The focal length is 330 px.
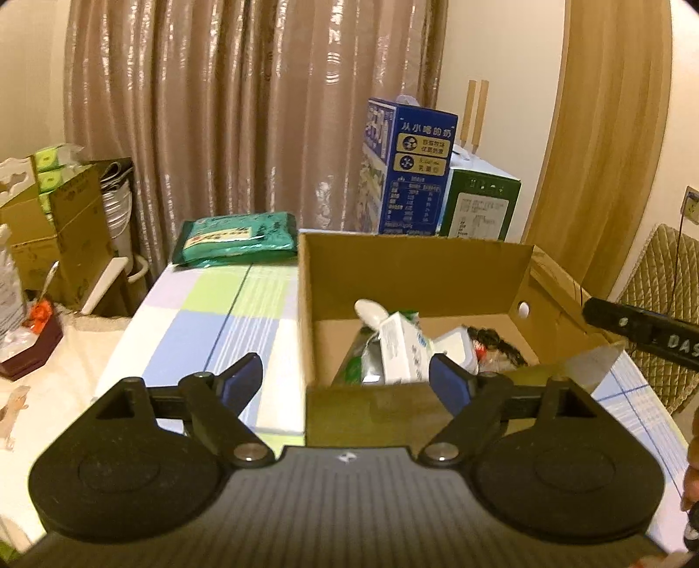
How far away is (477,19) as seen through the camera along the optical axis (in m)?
0.772

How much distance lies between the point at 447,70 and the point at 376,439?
1320mm

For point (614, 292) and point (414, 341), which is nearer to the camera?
point (414, 341)

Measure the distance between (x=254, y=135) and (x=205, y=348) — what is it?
3.653 ft

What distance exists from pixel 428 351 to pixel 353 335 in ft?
0.390

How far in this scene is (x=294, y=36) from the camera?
1.049 meters

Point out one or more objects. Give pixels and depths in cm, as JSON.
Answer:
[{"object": "white carton", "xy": [400, 349], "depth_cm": 29.5}, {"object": "blue milk carton", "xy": [406, 173], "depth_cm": 43.0}, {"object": "green bag", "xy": [231, 238], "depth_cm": 50.0}, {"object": "open cardboard box", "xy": [410, 266], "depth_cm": 39.5}, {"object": "white bottle", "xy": [369, 310], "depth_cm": 35.8}, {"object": "green box", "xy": [480, 205], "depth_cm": 45.5}]

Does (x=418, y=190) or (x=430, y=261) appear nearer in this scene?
(x=430, y=261)

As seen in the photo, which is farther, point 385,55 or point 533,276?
point 385,55

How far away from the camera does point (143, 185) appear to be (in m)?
1.227

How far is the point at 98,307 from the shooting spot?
867 mm

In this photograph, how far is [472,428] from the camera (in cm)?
6.8

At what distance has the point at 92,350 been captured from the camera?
0.611m

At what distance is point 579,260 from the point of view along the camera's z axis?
75.6 centimetres

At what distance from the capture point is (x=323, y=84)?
1.183m

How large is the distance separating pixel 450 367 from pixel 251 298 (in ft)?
1.257

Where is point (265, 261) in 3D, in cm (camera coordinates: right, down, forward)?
(-13.6, -2.9, 53.0)

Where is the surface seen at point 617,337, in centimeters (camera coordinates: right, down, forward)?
(28.4, 6.2, 25.0)
